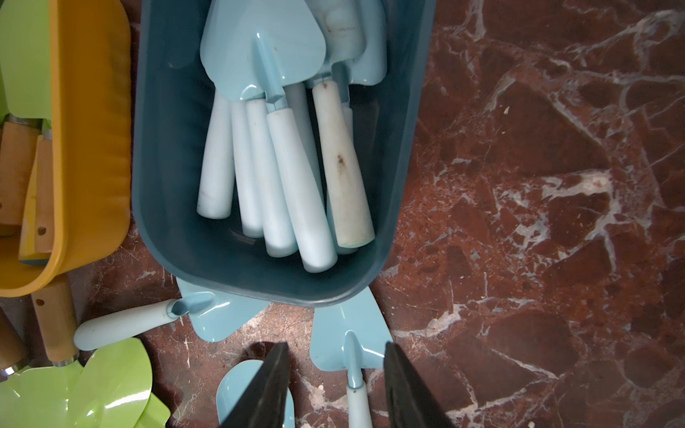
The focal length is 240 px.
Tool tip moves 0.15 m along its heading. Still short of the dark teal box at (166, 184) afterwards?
No
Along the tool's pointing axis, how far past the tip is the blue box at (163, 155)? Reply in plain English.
Along the gripper's pointing direction, the blue box at (163, 155) lies ahead of the fingertips by 0.101 m.
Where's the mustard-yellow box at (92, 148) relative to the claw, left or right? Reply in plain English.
In this image, the mustard-yellow box at (92, 148) sits on the gripper's left.
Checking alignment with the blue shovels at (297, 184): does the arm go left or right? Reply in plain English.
From the hand's current position, the blue shovels at (297, 184) is to the left.
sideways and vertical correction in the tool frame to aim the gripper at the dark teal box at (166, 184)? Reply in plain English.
To center the dark teal box at (166, 184) on the tool axis, the gripper moves 0.121 m left and 0.030 m up.
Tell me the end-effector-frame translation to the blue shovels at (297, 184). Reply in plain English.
In the end effector's own frame, reaching the blue shovels at (297, 184) takes a move of 0.026 m left, 0.034 m up and 0.087 m forward.
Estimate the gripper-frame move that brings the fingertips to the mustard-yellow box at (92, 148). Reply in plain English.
The TCP reaches the mustard-yellow box at (92, 148) after a tool-frame translation of 0.182 m left, 0.050 m up and 0.116 m forward.
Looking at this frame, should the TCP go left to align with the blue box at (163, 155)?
Yes
